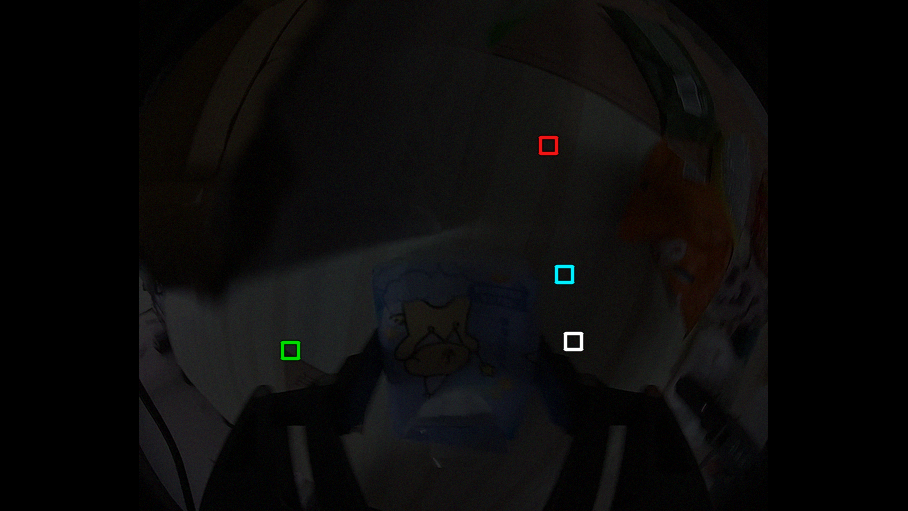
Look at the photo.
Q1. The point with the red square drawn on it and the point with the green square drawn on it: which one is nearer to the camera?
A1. The point with the red square drawn on it, it seems.

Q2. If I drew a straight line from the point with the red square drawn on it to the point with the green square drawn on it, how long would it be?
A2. approx 26.0 cm

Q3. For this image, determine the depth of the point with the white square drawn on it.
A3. Roughly 15.3 cm from the viewpoint.

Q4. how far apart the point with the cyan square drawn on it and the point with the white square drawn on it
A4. Estimated: 5.1 cm.

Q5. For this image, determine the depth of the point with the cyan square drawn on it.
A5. That's 14.7 cm.

